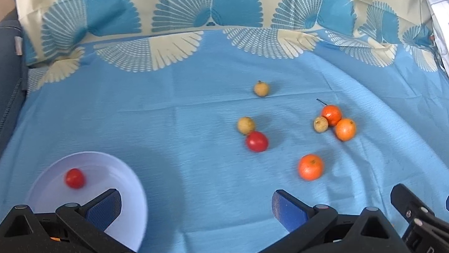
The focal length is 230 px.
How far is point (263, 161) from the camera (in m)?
0.329
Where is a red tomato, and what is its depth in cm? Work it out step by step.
Location: (257, 141)
Edges: (249, 134), (265, 150)
Span in the image = √((265 − 249)² + (150 − 134)²) = 23 px
Physical span ≈ 3.3 cm
Depth = focal length × physical span / span in the image = 230 × 3.3 / 23 = 33.0 cm
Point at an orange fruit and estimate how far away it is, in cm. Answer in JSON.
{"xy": [311, 165], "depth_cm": 29.3}
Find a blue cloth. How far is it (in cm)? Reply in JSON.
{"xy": [167, 120], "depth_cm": 38.2}
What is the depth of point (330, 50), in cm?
48.7
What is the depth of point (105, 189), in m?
0.306
